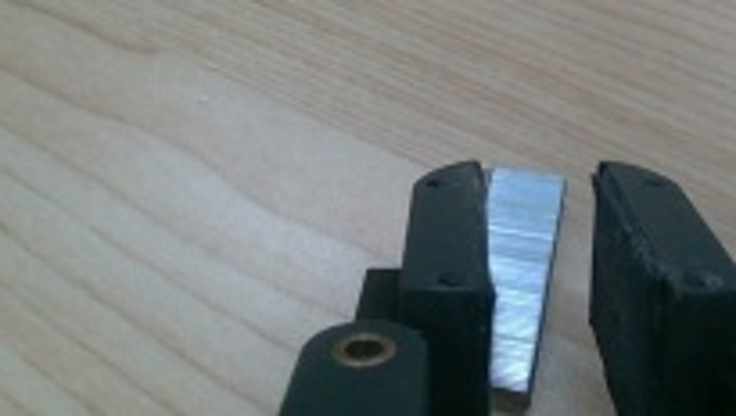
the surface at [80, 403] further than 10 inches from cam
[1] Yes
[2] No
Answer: 2
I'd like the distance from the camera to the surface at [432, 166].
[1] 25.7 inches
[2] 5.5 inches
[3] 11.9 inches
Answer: 2
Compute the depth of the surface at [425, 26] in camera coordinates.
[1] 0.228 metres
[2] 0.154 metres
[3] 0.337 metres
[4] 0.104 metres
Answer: 2
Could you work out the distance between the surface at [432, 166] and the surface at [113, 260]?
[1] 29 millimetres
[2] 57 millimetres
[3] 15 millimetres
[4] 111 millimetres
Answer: 2
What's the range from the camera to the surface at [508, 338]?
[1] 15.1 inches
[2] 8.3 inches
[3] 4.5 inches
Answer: 3
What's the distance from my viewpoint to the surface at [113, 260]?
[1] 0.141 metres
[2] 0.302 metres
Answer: 1
